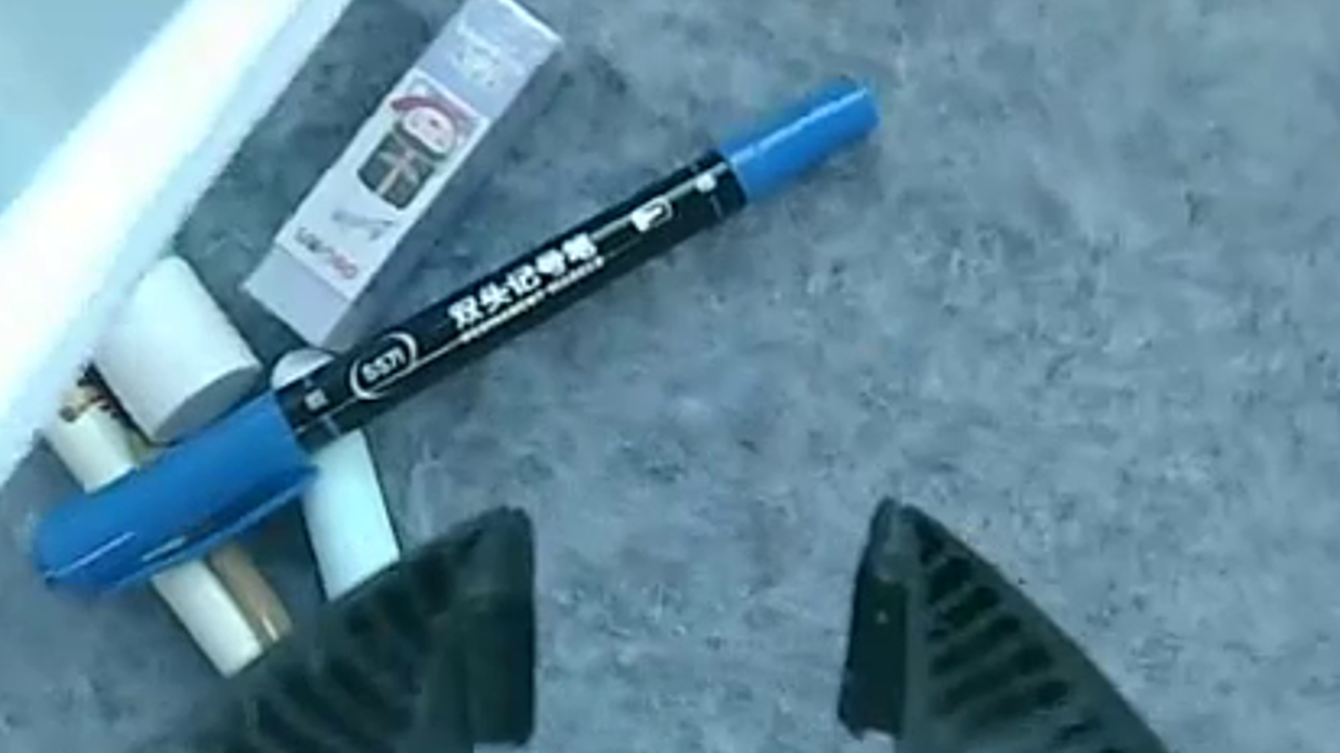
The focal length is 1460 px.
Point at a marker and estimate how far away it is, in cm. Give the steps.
Location: (238, 469)
Opposite edges: (44, 576), (873, 125)
Size in pixels = √((873 - 44)² + (576 - 125)²) = 944 px
Actual size ≈ 14.1 cm
Distance = focal length × actual size / size in pixels = 1460 × 14.1 / 944 = 21.8 cm
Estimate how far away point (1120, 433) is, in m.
0.23
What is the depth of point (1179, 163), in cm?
23.2
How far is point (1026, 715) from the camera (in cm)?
10.0
